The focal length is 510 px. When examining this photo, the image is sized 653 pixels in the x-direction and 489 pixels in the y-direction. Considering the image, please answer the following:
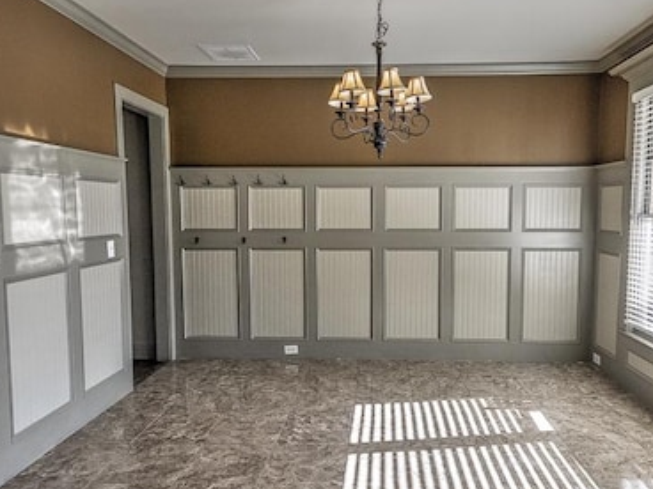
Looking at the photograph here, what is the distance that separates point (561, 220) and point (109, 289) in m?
4.09

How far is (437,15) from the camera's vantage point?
11.9 feet

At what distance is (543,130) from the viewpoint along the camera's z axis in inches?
193

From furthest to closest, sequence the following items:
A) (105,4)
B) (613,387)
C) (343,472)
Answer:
(613,387) > (105,4) > (343,472)

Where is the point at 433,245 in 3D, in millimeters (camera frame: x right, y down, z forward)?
(1081, 9, 5033)

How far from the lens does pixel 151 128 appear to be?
17.0 feet

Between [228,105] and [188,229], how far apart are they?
132cm

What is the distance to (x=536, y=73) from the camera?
485cm

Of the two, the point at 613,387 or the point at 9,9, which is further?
the point at 613,387

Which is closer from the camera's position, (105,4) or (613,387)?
(105,4)

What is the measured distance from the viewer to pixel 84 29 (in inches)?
149

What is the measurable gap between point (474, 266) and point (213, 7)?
10.6 feet

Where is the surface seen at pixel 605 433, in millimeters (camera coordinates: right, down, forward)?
(1913, 1290, 3380)

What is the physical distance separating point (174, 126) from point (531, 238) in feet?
12.3

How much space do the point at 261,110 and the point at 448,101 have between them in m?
1.88

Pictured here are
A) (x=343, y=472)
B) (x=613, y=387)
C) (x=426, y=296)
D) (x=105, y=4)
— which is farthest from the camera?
(x=426, y=296)

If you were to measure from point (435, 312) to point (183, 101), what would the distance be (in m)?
3.33

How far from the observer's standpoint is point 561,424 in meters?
3.55

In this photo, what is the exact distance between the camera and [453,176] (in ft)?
16.3

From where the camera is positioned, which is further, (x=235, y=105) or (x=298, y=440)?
(x=235, y=105)

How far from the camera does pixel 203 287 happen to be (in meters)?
5.32

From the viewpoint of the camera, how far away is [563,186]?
4.83m

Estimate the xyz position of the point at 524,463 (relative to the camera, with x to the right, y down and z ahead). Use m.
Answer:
(1.21, 1.33, 3.03)
